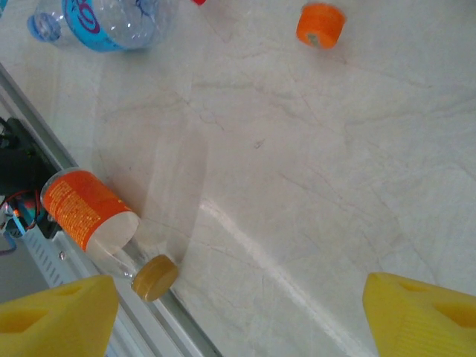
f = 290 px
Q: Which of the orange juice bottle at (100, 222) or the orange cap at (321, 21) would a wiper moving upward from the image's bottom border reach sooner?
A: The orange juice bottle.
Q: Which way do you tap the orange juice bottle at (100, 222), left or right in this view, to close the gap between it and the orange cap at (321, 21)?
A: Right.
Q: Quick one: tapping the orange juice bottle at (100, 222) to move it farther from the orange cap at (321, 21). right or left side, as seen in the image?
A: Right.
